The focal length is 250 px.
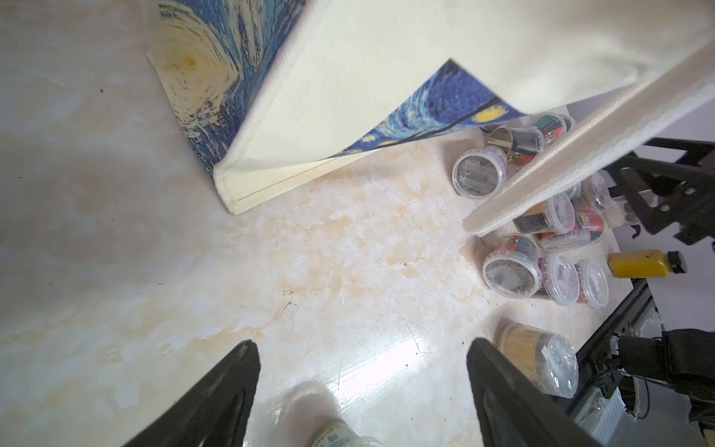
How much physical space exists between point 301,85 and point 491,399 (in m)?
0.133

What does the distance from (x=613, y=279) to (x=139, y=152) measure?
845 mm

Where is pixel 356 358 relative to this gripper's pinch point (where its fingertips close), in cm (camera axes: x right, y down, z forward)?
(-0.3, 8.3, 15.3)

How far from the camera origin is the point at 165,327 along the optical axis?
0.609 feet

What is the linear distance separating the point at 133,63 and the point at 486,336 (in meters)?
0.470

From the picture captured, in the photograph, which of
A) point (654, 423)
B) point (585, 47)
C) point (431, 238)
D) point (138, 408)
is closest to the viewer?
point (585, 47)

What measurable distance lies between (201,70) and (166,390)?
0.833 feet

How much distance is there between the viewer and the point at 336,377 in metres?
0.235

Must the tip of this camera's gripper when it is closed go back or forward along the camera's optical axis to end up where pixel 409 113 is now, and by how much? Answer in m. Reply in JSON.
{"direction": "forward", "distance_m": 0.035}

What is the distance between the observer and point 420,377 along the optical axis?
27.5cm

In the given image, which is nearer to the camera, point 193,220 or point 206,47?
point 193,220

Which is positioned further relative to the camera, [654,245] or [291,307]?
[654,245]

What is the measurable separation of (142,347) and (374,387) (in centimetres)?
19.9

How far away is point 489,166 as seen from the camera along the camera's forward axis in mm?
349

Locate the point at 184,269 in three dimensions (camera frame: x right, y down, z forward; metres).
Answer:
(-0.140, 0.041, 0.198)

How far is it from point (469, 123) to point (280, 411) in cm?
24.9

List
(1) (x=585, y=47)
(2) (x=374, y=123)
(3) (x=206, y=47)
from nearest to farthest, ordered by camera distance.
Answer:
(1) (x=585, y=47) < (2) (x=374, y=123) < (3) (x=206, y=47)

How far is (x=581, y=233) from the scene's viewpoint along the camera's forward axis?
0.397 metres

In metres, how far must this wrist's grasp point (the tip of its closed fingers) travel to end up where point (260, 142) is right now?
0.118

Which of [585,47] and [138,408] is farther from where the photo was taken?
[138,408]

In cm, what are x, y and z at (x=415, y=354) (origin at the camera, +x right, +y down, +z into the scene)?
(6.3, 14.6, 27.8)

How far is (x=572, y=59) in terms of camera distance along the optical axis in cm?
9.5

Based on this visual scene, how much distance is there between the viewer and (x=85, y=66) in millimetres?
197

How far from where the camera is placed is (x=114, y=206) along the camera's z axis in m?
0.187

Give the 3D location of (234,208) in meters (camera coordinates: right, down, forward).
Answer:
(-0.113, -0.005, 0.223)

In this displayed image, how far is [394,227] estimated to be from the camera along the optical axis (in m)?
0.304

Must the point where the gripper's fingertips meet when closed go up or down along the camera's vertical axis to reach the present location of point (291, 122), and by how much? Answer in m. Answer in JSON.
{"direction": "up", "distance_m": 0.096}
